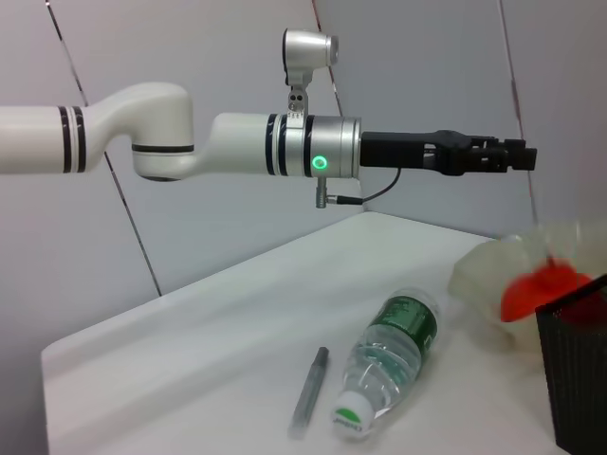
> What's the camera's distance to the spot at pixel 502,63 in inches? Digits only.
26.4
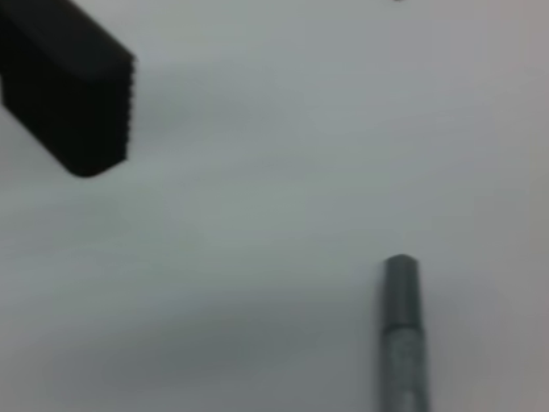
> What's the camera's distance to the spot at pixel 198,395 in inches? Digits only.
9.5
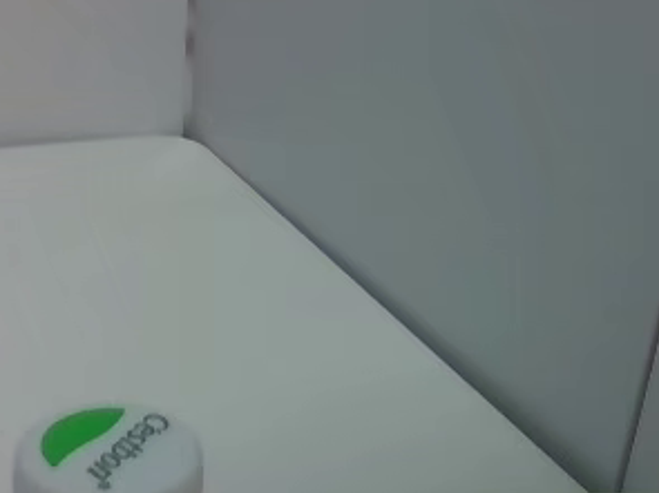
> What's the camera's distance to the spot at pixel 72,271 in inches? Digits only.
26.0
